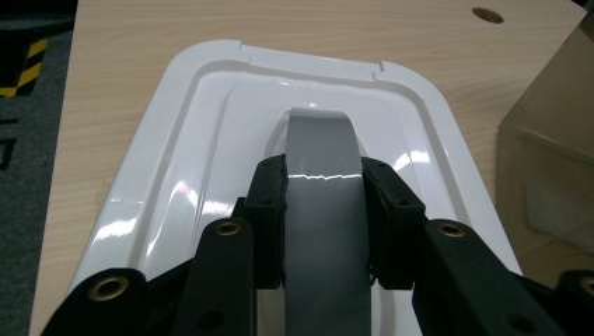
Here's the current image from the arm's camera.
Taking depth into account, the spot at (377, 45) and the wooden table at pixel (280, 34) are 4.5 inches apart.
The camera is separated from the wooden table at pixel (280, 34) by 13.5 inches.
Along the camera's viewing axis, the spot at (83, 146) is 8.4 inches out.
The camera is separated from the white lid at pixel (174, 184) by 5.6 inches.
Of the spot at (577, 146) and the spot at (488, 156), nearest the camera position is the spot at (577, 146).
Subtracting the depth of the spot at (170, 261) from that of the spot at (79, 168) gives 3.5 inches.
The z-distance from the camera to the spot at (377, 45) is 14.1 inches.
